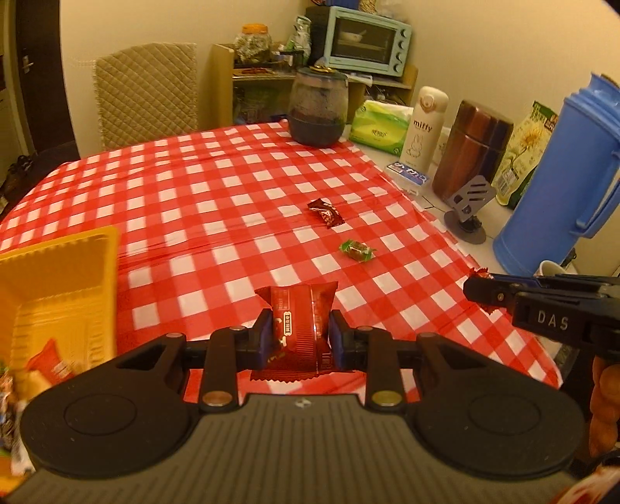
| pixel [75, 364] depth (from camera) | 0.209 m. |
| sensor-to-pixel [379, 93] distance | 1.246 m. |
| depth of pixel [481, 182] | 0.406 m. |
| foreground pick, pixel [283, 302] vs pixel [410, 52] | Pixel [283, 302]. |
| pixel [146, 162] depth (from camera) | 0.498 m. |
